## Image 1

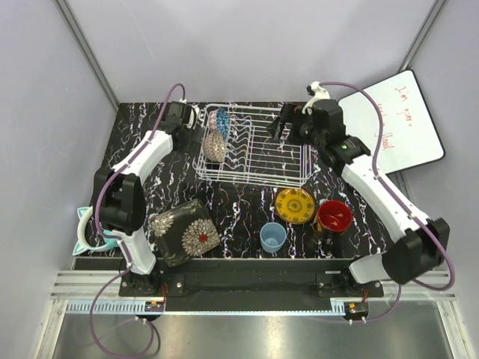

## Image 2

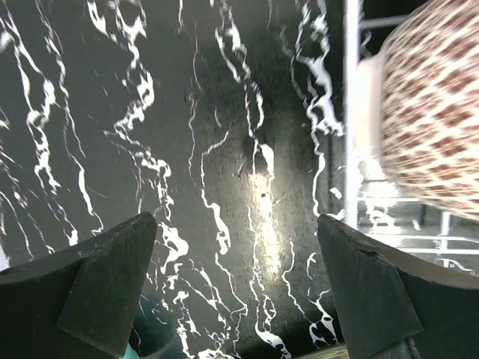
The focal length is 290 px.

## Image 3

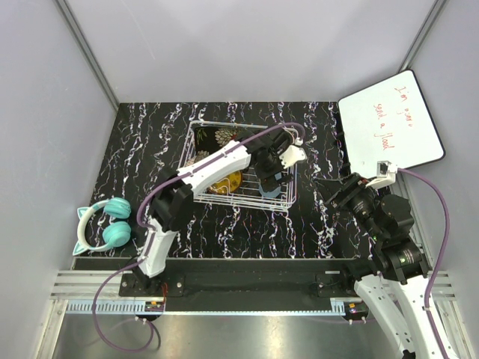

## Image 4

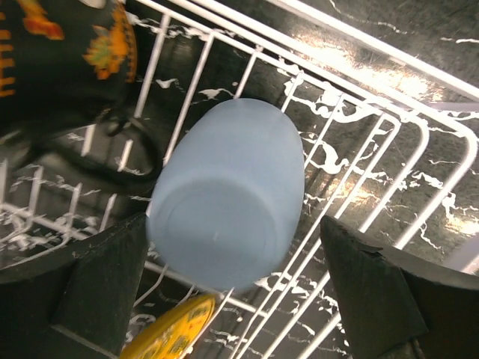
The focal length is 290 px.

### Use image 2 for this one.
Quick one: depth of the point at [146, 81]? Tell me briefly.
26.0 cm.

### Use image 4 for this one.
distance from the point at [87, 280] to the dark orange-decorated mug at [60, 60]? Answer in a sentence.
I get 8.8 cm.

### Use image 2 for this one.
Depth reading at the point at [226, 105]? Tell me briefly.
Roughly 24.9 cm from the viewpoint.

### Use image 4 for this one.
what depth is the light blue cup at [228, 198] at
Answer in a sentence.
That's 9.8 cm.

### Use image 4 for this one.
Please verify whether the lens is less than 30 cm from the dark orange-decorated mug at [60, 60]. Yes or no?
Yes

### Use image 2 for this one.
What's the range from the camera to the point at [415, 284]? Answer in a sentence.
It's 6.8 cm away.

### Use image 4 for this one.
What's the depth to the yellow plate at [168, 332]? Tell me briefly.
Roughly 19.1 cm from the viewpoint.

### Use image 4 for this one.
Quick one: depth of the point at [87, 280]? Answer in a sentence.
The depth is 8.6 cm.

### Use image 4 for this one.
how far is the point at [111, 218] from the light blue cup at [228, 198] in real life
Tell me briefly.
roughly 20.3 cm

